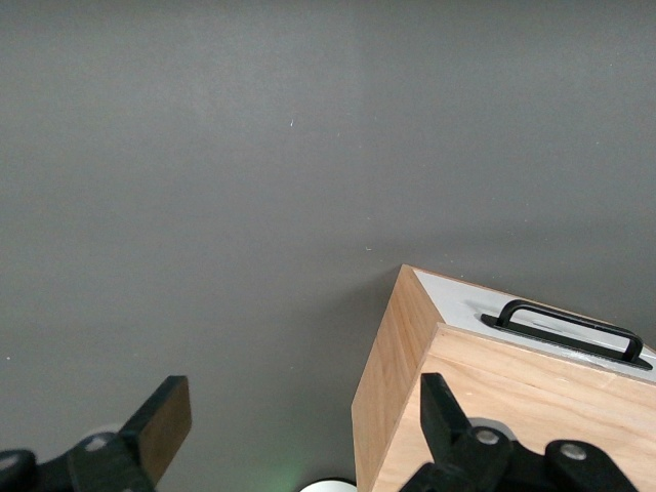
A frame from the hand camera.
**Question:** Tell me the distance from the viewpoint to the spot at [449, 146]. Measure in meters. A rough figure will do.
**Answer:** Approximately 0.54 m.

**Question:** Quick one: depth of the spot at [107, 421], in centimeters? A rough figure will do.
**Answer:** Approximately 66 cm.

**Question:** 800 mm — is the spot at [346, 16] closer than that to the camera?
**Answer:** Yes.

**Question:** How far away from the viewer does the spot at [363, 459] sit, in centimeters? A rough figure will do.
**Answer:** Approximately 50 cm.

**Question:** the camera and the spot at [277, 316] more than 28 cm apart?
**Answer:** Yes.

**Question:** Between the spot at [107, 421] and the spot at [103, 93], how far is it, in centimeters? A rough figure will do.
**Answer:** Approximately 52 cm.

